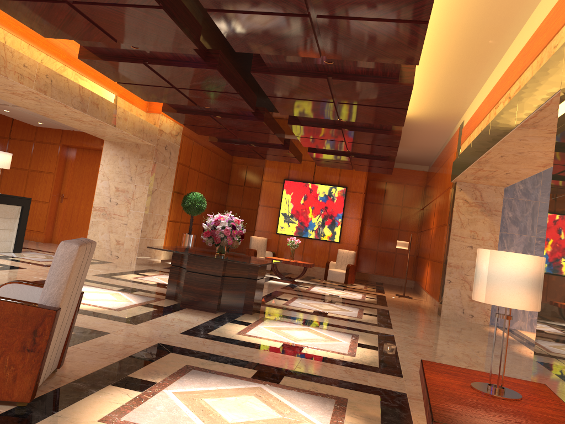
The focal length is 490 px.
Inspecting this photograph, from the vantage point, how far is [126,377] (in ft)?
11.6

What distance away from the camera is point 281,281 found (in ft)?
39.5

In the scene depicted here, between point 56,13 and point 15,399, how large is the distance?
14.4 ft

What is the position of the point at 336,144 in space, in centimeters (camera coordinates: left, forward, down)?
(-118, 1073, -105)

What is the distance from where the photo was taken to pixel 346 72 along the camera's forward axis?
6352 millimetres

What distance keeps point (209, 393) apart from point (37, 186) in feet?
37.9

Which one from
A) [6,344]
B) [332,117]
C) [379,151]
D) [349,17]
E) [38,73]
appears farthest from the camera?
[379,151]

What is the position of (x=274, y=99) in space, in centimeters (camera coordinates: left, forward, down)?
(13, 780, -149)

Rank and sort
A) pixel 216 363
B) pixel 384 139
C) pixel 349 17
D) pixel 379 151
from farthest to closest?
pixel 379 151, pixel 384 139, pixel 349 17, pixel 216 363

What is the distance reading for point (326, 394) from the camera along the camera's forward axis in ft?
12.6

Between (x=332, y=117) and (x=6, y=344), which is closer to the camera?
(x=6, y=344)

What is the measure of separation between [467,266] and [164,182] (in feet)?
23.3

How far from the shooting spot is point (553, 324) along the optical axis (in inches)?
143

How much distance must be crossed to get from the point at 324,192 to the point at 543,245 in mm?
6759

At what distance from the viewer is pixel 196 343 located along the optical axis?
15.8 ft

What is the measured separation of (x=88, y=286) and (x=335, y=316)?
3835mm

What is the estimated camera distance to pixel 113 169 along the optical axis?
1135 cm

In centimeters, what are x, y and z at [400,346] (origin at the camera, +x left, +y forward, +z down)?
(-149, 614, 194)

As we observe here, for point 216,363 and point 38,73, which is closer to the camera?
point 216,363

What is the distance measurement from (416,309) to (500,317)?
8147 millimetres

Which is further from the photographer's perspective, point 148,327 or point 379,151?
point 379,151

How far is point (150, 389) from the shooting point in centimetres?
337

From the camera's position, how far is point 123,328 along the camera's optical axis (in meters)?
4.98
